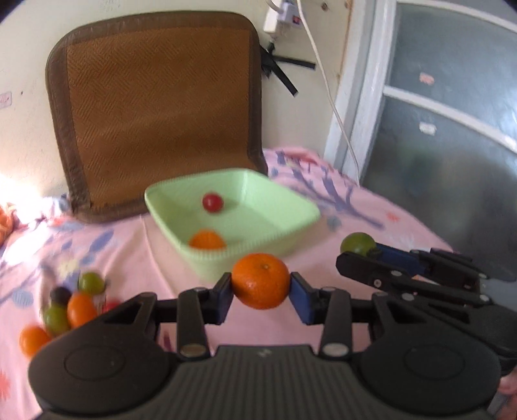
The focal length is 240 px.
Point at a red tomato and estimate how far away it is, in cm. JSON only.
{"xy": [213, 202], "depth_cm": 33.0}
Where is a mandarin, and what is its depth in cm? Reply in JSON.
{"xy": [260, 280], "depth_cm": 13.1}
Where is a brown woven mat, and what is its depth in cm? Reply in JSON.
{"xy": [155, 107], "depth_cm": 33.5}
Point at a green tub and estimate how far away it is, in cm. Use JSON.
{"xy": [240, 231], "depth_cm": 31.8}
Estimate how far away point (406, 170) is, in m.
0.516
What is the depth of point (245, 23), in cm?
33.1
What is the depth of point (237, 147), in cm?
46.8
